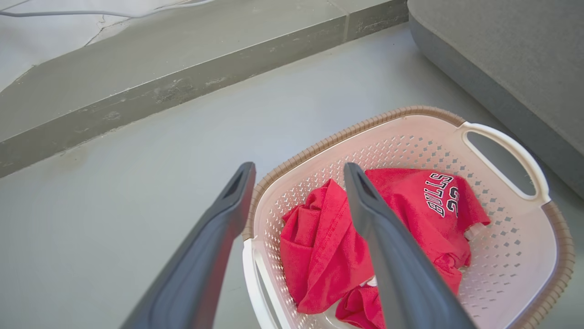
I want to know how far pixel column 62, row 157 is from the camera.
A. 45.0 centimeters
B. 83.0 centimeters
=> A
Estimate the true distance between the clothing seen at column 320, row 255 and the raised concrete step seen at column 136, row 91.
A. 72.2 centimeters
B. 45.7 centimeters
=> B
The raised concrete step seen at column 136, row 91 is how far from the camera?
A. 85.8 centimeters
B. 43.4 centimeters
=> B
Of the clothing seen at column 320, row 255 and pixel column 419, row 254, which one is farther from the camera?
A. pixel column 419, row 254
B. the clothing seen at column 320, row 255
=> B
